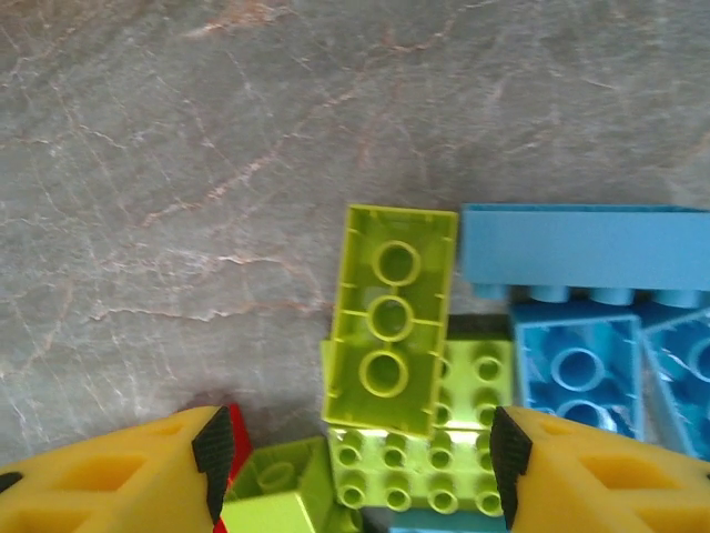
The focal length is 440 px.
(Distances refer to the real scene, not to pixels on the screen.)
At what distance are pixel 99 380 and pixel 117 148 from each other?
9.8cm

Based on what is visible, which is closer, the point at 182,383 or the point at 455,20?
the point at 455,20

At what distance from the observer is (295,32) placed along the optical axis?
142 millimetres

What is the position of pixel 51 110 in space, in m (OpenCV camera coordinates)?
(-0.117, -0.058, 0.164)

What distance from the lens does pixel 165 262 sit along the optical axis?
167 millimetres

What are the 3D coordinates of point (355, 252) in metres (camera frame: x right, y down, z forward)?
(-0.001, -0.003, 0.129)

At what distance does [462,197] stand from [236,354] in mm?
103

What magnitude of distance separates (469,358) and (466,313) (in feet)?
0.051

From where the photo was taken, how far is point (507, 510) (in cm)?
8.5

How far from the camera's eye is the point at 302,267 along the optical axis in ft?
0.514

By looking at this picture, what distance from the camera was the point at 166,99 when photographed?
0.506 ft

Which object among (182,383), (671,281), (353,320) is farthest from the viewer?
(182,383)

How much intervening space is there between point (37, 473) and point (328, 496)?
112mm

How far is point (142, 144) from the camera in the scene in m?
0.159

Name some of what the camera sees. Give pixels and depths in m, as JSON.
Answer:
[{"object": "upturned lime brick", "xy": [391, 317], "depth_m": 0.130}, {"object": "studded lime brick", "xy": [444, 472], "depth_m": 0.150}]

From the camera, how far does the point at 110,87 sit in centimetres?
15.8

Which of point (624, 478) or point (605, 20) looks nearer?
point (624, 478)

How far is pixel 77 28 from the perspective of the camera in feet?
0.511
